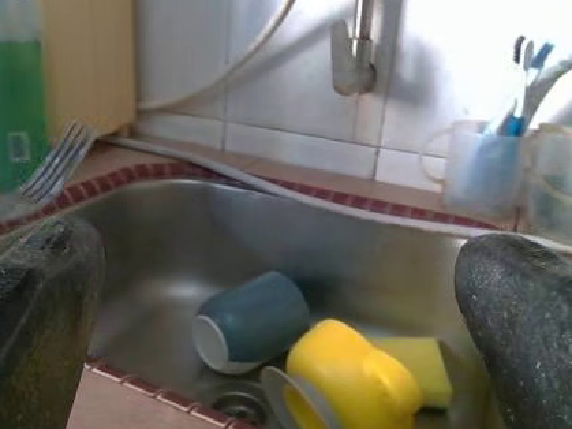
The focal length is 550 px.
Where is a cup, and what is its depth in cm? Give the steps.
Position in the image: (253, 321)
Edge pixels: (197, 350), (302, 298)
Apparent span = √((302 - 197)² + (350 - 298)²) = 117 px
Actual span ≈ 11.1 cm
Distance from the camera = focal length × actual span / apparent span = 550 × 11.1 / 117 = 52.2 cm
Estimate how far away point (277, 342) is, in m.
0.513
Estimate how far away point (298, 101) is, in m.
0.612
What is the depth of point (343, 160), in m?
0.606
